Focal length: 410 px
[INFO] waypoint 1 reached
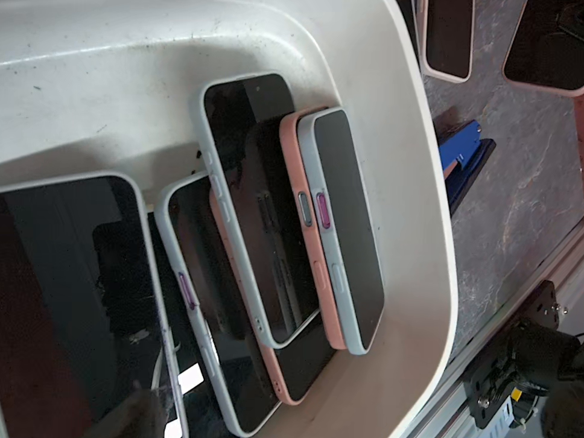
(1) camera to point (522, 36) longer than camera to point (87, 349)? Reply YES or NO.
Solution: YES.
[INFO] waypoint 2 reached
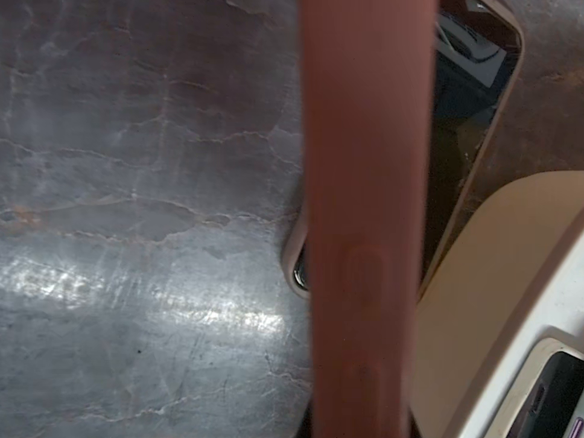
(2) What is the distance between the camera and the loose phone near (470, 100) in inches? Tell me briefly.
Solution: It's 7.1 inches away.
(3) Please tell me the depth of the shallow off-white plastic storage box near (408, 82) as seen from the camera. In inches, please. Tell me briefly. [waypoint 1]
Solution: 9.7 inches.
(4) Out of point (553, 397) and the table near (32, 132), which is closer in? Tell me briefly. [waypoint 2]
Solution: The table near (32, 132) is closest.
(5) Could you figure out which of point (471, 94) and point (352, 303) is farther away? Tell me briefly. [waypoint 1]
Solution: Point (471, 94) is deeper.
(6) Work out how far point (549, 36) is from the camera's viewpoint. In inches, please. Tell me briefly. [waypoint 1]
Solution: Roughly 12.1 inches from the viewpoint.
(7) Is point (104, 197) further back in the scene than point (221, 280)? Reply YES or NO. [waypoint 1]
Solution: NO.
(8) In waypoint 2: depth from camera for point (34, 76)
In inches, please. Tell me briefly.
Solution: The camera is 5.8 inches from point (34, 76).
